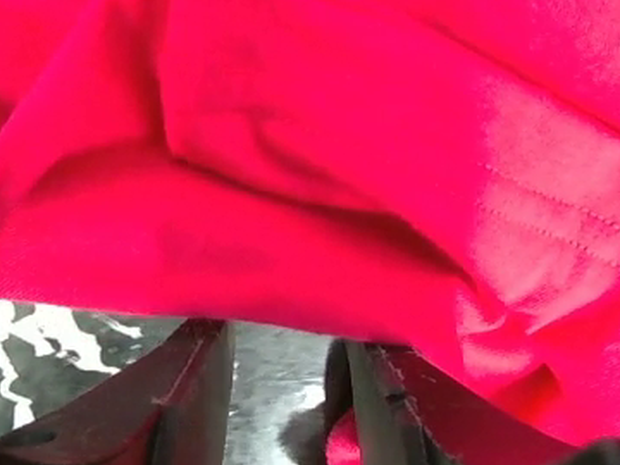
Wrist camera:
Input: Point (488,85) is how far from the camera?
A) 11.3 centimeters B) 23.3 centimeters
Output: A)
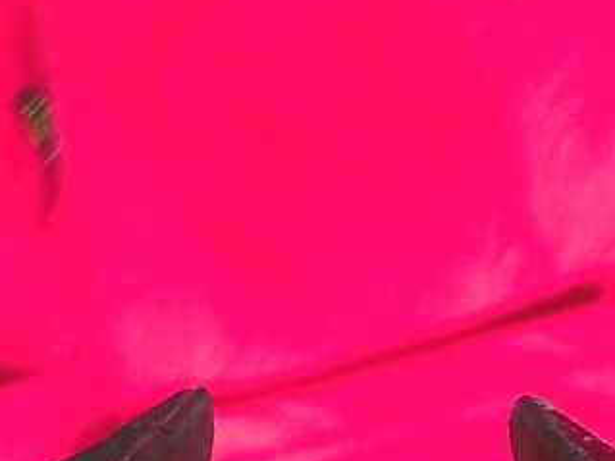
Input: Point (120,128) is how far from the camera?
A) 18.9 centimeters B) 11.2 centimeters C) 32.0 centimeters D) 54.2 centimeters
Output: A)
